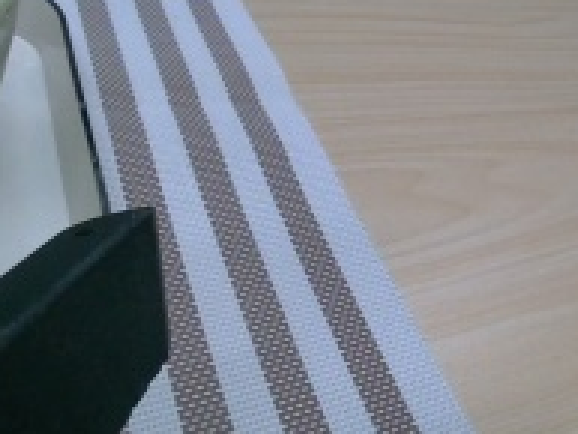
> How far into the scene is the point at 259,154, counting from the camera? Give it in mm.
235 mm
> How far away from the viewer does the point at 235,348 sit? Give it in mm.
179 mm
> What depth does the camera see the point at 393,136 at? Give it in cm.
25.8 cm
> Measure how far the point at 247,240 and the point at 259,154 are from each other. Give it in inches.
1.6 in
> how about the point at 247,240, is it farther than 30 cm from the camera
No
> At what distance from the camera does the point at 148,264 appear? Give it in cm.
9.2 cm
